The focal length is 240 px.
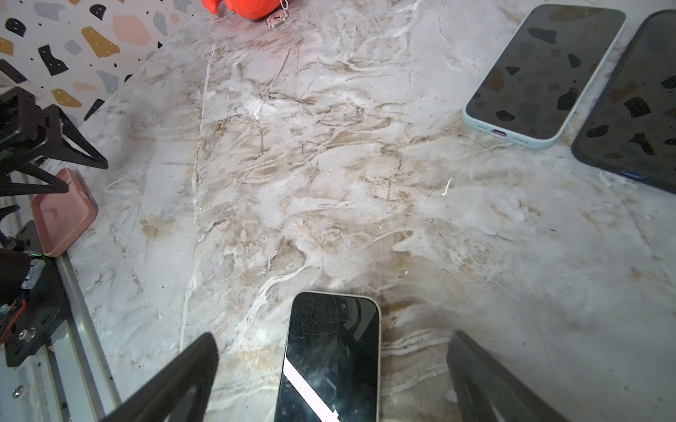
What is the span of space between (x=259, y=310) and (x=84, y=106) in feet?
2.006

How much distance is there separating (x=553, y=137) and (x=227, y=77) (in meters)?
0.407

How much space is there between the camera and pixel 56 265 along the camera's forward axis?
0.307m

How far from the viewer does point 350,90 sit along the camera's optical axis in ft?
0.913

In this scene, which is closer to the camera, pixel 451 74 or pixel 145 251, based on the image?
pixel 451 74

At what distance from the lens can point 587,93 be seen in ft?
0.646

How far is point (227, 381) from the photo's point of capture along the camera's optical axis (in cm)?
19.0

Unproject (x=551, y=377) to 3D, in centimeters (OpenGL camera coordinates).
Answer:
(12.7, -9.2, -13.8)

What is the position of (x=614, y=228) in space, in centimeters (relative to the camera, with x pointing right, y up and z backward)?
(18.6, -1.1, -15.7)

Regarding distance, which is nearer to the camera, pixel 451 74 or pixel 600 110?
pixel 600 110

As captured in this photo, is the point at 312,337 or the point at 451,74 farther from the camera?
the point at 451,74

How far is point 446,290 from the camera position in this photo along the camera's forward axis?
0.170 m

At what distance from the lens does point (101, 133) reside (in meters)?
0.416

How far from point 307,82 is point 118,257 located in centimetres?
30.6

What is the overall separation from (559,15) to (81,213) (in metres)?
0.594

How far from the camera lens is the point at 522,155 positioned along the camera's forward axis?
0.192 meters

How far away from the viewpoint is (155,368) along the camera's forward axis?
0.694ft

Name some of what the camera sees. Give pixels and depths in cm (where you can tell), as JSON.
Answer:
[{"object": "dark case", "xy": [640, 106]}, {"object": "light blue case", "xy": [541, 73], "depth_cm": 20.4}]
